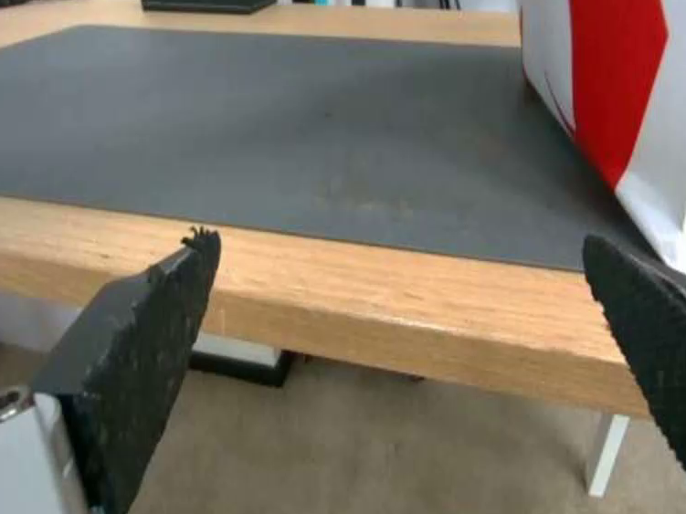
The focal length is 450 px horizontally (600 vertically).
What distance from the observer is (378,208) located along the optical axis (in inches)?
11.18

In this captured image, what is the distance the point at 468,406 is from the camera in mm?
1177

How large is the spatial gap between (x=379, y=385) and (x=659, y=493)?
2.289ft

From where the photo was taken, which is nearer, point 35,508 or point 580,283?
point 35,508

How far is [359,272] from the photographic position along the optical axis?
0.244 metres

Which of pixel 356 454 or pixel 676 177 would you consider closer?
pixel 676 177

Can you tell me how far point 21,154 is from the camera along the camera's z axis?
0.362 meters

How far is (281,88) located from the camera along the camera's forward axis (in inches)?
17.93

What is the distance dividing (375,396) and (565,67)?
101.1cm

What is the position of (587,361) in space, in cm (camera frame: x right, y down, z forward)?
(11.5, 3.7, 20.2)

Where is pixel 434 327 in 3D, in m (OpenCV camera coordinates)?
(0.045, 0.026, 0.217)

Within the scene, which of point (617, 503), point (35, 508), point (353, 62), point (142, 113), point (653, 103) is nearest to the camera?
point (35, 508)

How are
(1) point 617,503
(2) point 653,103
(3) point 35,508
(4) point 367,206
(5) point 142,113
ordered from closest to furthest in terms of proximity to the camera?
(3) point 35,508
(2) point 653,103
(4) point 367,206
(5) point 142,113
(1) point 617,503

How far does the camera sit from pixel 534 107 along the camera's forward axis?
0.399 meters

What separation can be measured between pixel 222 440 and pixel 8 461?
1.151 metres

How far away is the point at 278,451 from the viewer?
1111 millimetres

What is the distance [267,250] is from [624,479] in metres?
1.115

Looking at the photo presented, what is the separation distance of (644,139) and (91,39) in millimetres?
660

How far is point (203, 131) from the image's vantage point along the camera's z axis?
0.379m

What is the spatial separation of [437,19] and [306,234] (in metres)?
0.553

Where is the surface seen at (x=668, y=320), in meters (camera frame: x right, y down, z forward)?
(0.069, 0.010, 0.090)

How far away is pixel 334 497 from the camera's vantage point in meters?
1.021
